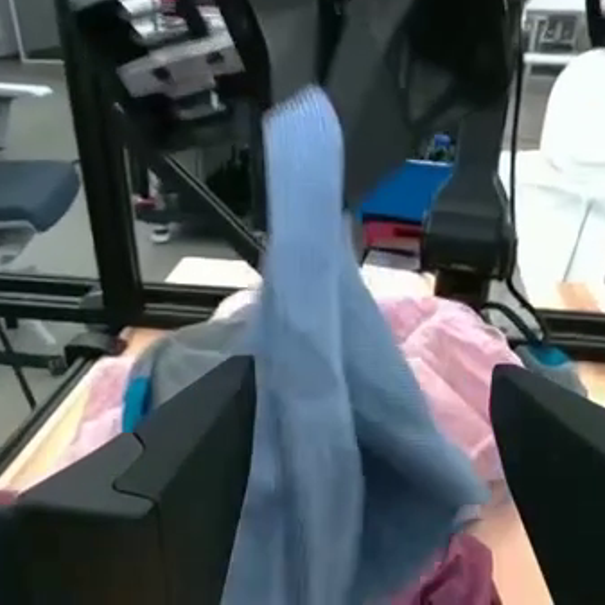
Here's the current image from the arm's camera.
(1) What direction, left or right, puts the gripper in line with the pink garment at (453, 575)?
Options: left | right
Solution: right
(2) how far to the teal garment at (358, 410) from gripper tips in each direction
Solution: left: 0.004 m, then down: 0.007 m, then forward: 0.002 m
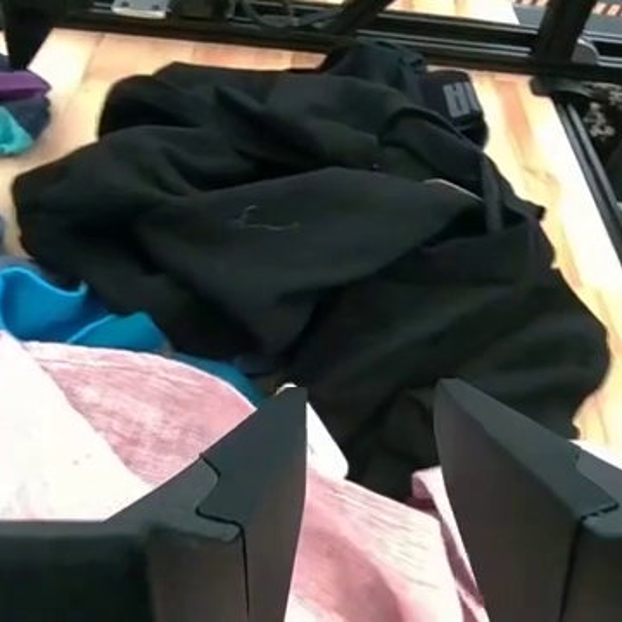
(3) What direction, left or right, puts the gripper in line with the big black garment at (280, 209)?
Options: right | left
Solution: left
